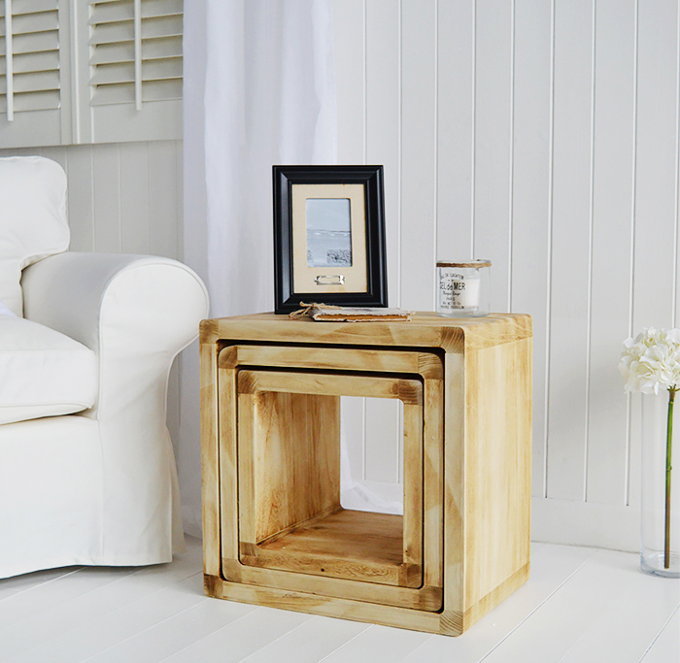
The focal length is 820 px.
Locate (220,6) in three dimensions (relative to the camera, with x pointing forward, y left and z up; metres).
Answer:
(1.80, 0.26, 0.71)

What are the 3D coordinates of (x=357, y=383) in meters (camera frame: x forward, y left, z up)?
(1.28, -0.03, -0.08)

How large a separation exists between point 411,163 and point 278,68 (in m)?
0.36

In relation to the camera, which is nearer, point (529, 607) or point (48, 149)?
point (529, 607)

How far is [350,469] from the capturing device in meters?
1.88

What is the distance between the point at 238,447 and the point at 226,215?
64cm

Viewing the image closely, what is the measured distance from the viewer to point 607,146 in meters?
1.62

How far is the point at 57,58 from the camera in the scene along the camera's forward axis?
7.10 feet

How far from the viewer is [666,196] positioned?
5.17 ft

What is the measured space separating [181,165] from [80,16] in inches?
19.7

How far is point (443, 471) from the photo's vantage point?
1.24 meters

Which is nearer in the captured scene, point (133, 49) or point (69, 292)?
point (69, 292)

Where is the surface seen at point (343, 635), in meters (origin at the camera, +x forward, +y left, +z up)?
(1.24, -0.01, -0.46)

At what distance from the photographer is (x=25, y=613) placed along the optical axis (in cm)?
132

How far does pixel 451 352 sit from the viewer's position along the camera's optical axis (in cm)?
121

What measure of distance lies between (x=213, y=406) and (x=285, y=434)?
0.50 feet

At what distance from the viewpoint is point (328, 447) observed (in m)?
1.64

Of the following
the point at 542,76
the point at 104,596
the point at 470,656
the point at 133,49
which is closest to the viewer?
the point at 470,656

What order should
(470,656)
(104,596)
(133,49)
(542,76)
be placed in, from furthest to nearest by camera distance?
(133,49)
(542,76)
(104,596)
(470,656)

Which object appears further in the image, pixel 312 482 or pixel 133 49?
pixel 133 49

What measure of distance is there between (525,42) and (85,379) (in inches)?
43.1

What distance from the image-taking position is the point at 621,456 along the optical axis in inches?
64.6

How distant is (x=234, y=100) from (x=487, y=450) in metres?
1.00
